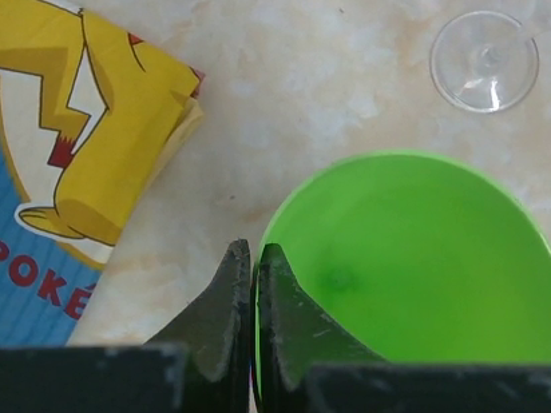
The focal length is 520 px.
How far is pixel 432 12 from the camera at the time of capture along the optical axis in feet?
1.131

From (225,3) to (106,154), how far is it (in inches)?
5.09

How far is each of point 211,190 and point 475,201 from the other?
21.7cm

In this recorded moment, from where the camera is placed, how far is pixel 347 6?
13.63 inches

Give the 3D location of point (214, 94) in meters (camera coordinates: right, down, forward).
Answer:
(-0.041, -0.076, 0.348)

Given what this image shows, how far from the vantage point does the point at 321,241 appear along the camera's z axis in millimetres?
182

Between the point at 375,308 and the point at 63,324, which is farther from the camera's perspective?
the point at 63,324

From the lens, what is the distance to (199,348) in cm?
7.9

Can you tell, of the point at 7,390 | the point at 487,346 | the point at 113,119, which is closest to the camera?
the point at 7,390

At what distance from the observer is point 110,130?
1.084 feet

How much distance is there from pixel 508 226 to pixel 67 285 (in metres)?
0.275

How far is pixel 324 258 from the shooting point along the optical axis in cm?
18.6

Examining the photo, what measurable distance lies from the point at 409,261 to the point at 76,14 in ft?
0.896

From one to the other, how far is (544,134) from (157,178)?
25.7cm

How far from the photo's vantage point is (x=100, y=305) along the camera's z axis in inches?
13.78

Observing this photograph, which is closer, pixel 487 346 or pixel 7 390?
pixel 7 390

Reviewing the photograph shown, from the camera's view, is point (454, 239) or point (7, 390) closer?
point (7, 390)

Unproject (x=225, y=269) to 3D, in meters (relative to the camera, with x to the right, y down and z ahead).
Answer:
(-0.012, 0.015, 0.123)

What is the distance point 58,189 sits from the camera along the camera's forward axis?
334 millimetres

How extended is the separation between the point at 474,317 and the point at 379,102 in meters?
0.205

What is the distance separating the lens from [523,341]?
0.155 meters

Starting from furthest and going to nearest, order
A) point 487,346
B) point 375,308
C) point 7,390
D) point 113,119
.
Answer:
1. point 113,119
2. point 375,308
3. point 487,346
4. point 7,390

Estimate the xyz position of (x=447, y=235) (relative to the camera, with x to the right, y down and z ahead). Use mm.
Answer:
(55, 9, 170)
